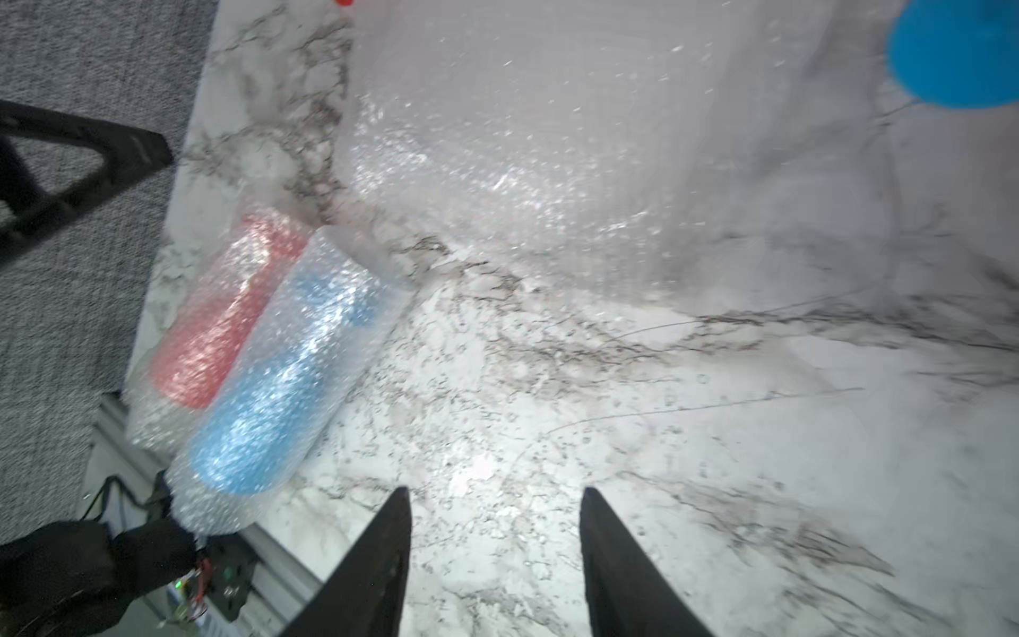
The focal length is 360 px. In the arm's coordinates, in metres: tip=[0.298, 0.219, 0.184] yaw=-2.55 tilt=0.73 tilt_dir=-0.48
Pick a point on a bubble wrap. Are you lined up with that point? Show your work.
Bubble wrap: at (337, 303)
Where the gripper would land if it went straight down: (594, 425)
Error right in the image ≈ -0.180 m
Error up in the image ≈ 0.081 m
Image right, in the arm's axes = (cos(yaw), sin(yaw)) = (cos(-2.55), sin(-2.55)) = (-0.830, -0.558)
Image up, in the arm's axes = (-sin(yaw), cos(yaw)) = (0.558, -0.830)
Move = error right × image right + error up × image up = -0.180 × (-0.830, -0.558) + 0.081 × (0.558, -0.830) = (0.195, 0.033) m
New position = tip + move = (0.298, 0.219) + (0.195, 0.033) = (0.493, 0.252) m
Distance to move = √(0.195² + 0.033²) = 0.198 m
Lined up (within 0.02 m)? 0.198 ≥ 0.02, so no
